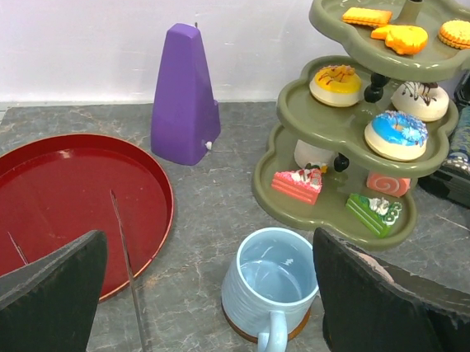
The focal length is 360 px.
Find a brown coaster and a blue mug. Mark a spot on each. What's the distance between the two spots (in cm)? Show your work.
Brown coaster: at (250, 338), depth ~ 40.1 cm
Blue mug: at (270, 284), depth ~ 44.0 cm
Offset across the image ~ 5.8 cm
Depth offset = 44.0 - 40.1 = 3.9 cm
Distance = sqrt(offset across the image**2 + depth offset**2) = sqrt(5.8**2 + 3.9**2) = 7.0 cm
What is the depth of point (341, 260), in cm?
11.6
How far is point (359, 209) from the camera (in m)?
0.513
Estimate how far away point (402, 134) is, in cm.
39.2
